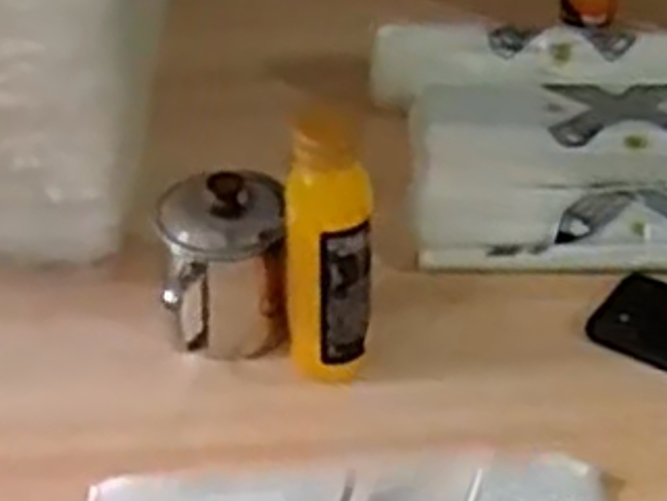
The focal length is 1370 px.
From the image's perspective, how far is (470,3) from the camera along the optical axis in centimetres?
121.3

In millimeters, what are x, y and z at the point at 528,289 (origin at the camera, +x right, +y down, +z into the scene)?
(130, 26, 919)

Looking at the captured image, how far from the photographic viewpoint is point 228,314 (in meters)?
0.859

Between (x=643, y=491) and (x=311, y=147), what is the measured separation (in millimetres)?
273

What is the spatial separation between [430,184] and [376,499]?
1.119 feet

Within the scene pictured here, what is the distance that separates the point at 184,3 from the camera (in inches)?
46.98

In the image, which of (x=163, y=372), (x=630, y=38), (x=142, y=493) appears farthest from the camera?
(x=630, y=38)

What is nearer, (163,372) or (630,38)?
(163,372)

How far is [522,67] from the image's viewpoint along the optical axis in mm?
1056

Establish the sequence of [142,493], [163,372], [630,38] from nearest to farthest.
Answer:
[142,493], [163,372], [630,38]

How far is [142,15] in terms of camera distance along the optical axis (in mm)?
1039

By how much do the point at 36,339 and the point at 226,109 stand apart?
12.18 inches

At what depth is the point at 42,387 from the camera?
2.760 ft

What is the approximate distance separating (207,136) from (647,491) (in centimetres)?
46.2

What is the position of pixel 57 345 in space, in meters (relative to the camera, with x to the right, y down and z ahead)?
(-0.176, 0.060, 0.869)

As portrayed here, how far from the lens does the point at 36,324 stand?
0.883 m

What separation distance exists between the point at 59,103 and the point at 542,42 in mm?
397

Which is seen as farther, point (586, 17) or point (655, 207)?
point (586, 17)

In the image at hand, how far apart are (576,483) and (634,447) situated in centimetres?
6.2

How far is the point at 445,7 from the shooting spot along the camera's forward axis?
3.988 ft

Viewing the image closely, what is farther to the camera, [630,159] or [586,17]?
[586,17]

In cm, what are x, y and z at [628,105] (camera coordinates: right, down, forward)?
(20.7, -10.2, 96.9)

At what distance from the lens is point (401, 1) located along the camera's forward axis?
1224mm
